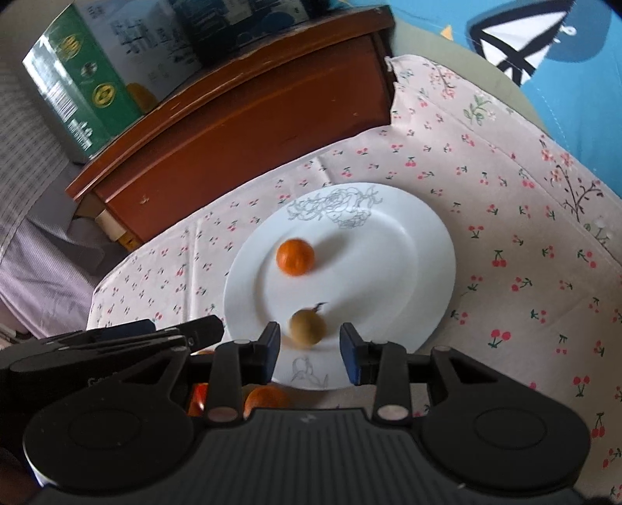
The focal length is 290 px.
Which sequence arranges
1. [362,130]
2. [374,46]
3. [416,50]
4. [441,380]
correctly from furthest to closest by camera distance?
[362,130]
[374,46]
[416,50]
[441,380]

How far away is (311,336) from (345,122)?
285 mm

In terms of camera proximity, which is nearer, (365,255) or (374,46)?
(365,255)

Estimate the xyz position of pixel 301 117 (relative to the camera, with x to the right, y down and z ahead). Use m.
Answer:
(-0.009, -0.183, 0.336)

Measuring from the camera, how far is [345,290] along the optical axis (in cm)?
23.4

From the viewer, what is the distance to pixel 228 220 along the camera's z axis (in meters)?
0.364

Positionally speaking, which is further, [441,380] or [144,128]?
[144,128]

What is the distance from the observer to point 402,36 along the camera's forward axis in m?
0.246

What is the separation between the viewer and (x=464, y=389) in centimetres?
6.0

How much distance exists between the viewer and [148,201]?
37.0 centimetres

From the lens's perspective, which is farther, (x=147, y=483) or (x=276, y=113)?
(x=276, y=113)

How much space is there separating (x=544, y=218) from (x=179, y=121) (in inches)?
15.41

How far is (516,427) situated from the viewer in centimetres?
4.3

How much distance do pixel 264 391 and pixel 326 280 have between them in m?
0.107

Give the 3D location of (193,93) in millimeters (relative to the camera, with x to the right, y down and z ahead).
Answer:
(-128, -189, 268)

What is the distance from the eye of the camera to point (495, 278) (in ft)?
0.616

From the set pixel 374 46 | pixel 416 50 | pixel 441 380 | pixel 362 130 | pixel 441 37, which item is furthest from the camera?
pixel 362 130

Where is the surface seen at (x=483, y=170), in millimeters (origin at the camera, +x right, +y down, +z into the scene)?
(168, -87, 230)

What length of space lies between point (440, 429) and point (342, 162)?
337 millimetres

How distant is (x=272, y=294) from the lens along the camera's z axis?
0.851 feet

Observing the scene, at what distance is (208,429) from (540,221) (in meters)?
0.253

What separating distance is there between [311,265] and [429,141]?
0.673 ft

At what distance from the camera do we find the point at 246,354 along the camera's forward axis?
10.0cm
